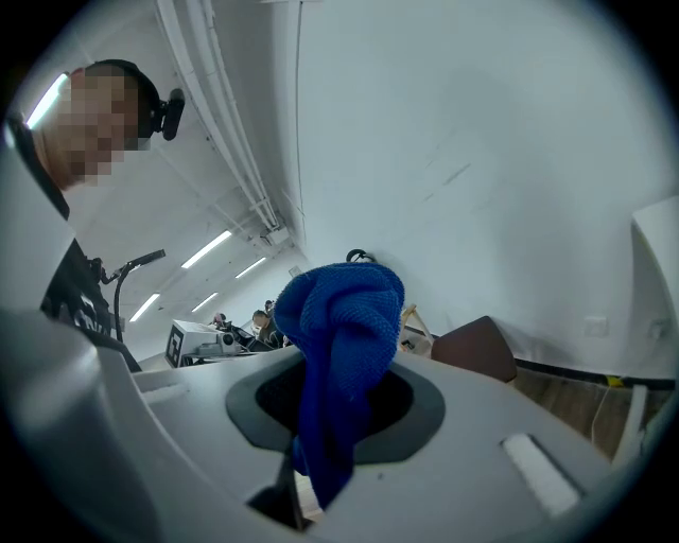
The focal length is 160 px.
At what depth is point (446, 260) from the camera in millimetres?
713

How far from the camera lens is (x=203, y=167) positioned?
1.86 m

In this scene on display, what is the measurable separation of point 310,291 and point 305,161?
1.62 m

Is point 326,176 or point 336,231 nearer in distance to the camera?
point 326,176

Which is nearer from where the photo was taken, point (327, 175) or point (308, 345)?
point (308, 345)

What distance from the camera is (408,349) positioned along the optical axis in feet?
4.62

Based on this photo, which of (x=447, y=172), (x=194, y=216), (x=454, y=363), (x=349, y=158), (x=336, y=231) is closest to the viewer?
(x=447, y=172)

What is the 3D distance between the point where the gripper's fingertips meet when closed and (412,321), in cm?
165.2

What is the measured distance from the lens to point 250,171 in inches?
67.52

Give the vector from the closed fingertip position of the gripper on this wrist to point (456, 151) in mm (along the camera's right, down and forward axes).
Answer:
(373, -416, 261)

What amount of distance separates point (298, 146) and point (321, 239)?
1350 millimetres

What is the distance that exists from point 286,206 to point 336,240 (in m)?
1.77

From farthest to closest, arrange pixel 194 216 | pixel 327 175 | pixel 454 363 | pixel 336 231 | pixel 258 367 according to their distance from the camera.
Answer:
pixel 194 216, pixel 336 231, pixel 327 175, pixel 454 363, pixel 258 367

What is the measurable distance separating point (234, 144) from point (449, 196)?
1.95 meters

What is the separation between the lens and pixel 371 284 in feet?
0.25

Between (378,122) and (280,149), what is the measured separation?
1604mm

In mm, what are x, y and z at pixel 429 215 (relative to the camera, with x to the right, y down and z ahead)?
(404, -232, 650)

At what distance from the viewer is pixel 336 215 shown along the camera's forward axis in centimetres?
149.4

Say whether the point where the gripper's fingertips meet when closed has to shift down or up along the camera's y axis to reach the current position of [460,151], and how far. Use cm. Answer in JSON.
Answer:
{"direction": "up", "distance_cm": 41.0}

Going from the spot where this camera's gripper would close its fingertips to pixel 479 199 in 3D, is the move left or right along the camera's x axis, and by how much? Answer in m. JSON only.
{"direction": "right", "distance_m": 0.469}

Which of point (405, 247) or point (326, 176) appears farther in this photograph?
point (326, 176)

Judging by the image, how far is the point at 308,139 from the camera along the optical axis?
1030mm

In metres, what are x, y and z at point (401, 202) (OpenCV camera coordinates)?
(0.312, -0.328, 0.743)

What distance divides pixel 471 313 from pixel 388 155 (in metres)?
0.93

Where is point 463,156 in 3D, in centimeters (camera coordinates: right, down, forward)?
(38.3, -34.4, 36.3)

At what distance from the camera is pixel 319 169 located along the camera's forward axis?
3.933 feet

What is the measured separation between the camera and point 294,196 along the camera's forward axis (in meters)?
2.27
